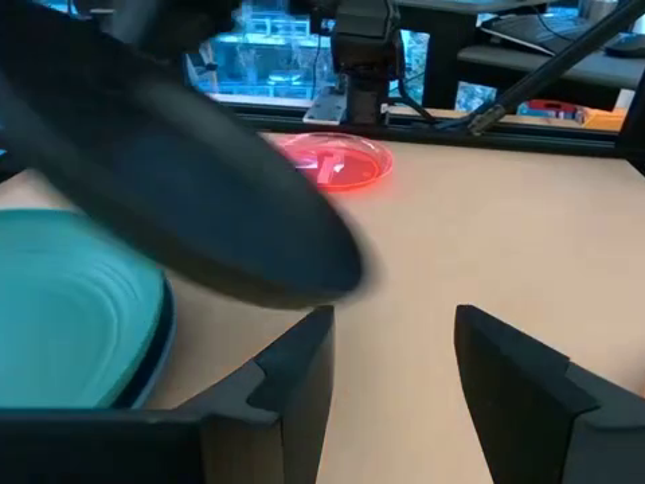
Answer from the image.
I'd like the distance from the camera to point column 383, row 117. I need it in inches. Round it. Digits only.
23
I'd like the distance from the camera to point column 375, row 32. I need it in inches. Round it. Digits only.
20
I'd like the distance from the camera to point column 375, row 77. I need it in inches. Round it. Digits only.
22
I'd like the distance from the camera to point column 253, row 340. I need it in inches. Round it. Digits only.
11
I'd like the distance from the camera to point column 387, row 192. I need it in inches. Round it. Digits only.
18
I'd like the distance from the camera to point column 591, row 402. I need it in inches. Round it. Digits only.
2
